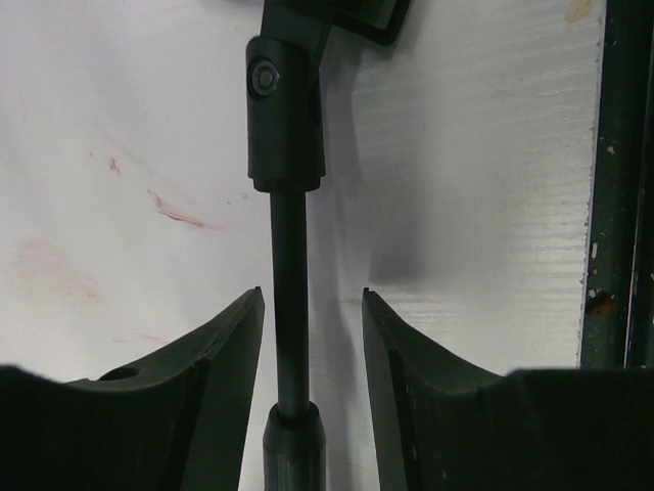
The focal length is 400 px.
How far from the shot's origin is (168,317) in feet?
0.639

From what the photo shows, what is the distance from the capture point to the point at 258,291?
14.3 centimetres

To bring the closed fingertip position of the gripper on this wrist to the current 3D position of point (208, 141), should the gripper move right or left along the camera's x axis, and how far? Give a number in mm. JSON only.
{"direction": "left", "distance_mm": 39}

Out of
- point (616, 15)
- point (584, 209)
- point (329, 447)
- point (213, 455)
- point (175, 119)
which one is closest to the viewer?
point (213, 455)

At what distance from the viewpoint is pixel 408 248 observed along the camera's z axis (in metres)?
0.147

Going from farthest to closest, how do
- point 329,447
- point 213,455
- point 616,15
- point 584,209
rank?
point 329,447 > point 584,209 > point 616,15 > point 213,455

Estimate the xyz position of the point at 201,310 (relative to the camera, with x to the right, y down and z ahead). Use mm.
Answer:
(-60, 28, 187)

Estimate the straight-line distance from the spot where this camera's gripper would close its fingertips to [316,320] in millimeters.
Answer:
25

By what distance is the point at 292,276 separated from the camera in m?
0.129

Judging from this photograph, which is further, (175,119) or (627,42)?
(175,119)

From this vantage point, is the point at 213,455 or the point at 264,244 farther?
the point at 264,244

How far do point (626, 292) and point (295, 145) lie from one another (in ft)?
0.394

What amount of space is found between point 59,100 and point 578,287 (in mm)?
210

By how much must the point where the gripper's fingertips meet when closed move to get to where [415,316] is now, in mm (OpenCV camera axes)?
(40, 7, 9)

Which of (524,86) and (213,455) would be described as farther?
(524,86)

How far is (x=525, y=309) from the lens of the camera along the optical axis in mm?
144

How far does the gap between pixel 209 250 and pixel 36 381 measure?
13.8 cm

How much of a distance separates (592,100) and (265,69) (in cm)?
9.3

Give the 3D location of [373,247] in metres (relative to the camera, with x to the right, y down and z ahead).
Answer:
(0.016, -0.001, 0.150)

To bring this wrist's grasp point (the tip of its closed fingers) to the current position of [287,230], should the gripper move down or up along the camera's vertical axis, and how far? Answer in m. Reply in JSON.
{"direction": "up", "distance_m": 0.025}

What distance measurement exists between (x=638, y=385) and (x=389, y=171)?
0.363 ft

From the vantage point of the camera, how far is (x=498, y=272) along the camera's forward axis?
14.1 cm

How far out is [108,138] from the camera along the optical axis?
0.532 feet

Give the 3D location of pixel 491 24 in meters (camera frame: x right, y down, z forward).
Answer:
(0.046, -0.064, 0.112)

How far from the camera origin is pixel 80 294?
20.5 cm

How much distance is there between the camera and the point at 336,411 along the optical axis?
190 millimetres

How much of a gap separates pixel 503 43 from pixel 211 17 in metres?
0.093
